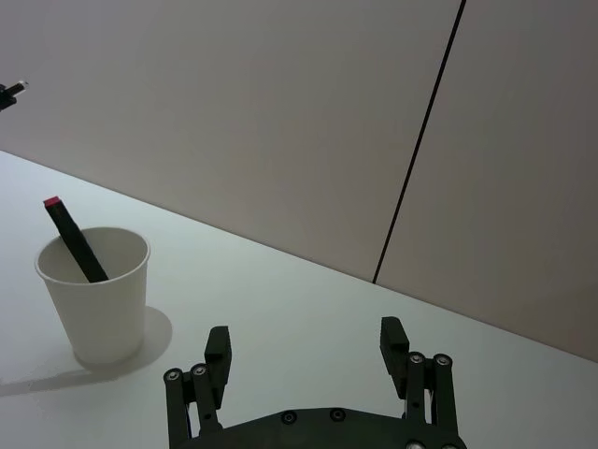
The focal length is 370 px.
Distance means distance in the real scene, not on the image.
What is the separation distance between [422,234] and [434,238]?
0.58 inches

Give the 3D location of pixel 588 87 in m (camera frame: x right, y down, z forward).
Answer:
(0.269, -0.127, 0.337)

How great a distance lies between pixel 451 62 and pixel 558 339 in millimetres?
369

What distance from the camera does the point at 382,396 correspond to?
0.385 meters

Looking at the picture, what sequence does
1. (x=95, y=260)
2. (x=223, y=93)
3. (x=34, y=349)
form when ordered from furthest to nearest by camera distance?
(x=223, y=93) → (x=34, y=349) → (x=95, y=260)

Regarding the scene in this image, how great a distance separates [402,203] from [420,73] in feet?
0.501

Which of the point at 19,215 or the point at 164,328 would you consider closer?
the point at 164,328

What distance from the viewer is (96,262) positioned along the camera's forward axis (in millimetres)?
339

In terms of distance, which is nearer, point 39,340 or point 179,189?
point 39,340

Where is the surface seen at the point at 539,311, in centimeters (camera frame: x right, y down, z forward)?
(30.4, 10.9, 45.7)

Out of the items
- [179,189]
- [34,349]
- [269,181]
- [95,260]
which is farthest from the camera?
[179,189]

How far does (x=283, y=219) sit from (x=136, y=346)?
25.6cm

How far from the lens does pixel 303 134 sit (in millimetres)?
469

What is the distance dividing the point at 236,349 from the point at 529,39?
16.71 inches

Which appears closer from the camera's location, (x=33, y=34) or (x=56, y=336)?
(x=56, y=336)

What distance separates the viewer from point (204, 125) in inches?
20.36

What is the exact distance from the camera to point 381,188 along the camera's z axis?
0.463m

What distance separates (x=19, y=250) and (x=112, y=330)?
26.0 centimetres

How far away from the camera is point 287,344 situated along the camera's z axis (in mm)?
421

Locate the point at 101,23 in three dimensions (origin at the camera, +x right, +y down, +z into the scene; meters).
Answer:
(-0.268, -0.277, 0.501)

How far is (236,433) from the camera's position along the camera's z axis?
0.115 m

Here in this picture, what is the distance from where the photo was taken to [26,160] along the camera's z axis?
2.227 ft

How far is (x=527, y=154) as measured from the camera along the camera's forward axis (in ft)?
1.253
